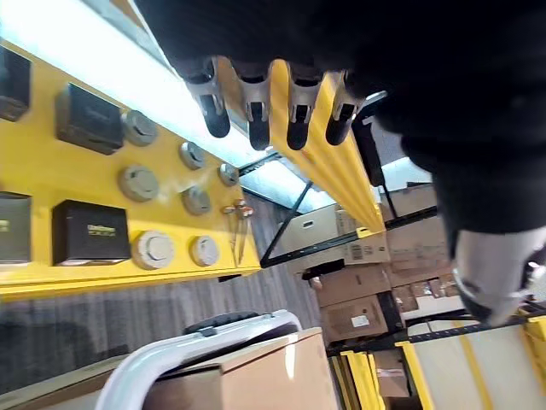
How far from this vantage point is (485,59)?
44mm

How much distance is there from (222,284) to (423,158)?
1.017 m

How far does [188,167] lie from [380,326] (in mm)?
1555

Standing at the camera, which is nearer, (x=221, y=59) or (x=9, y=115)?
(x=221, y=59)

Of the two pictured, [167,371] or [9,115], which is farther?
[9,115]

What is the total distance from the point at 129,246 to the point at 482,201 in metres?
0.547

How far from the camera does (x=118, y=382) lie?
0.744 ft

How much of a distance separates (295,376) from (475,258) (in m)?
0.350

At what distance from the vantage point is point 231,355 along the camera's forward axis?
28.2cm

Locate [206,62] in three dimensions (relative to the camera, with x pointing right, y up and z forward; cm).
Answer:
(-2.1, 4.6, 7.7)

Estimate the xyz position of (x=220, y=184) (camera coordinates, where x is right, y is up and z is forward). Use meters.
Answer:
(-0.199, 0.124, 0.914)

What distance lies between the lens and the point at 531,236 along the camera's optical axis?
62mm

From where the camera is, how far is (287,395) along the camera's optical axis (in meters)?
0.325

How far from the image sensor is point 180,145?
811 mm

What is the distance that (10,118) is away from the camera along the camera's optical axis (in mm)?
447

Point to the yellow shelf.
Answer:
(51, 163)

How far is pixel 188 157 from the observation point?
810mm

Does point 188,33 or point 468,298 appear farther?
point 468,298
